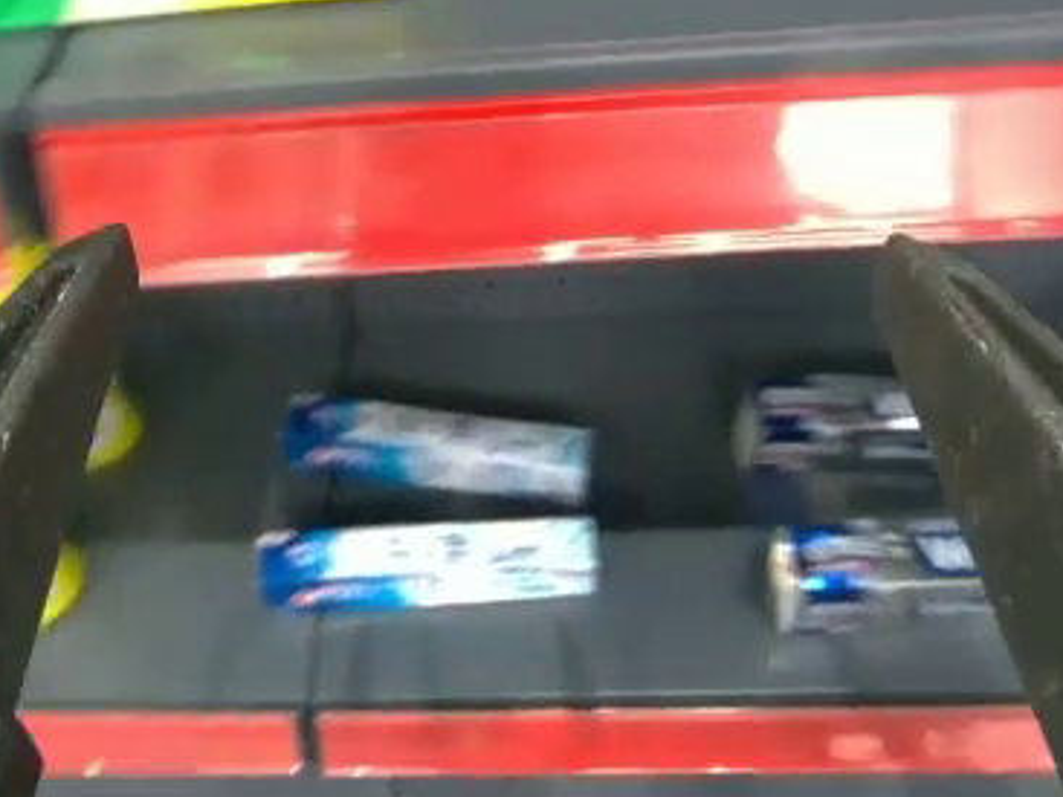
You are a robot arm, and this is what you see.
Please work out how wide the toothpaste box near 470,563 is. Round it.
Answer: 5 cm
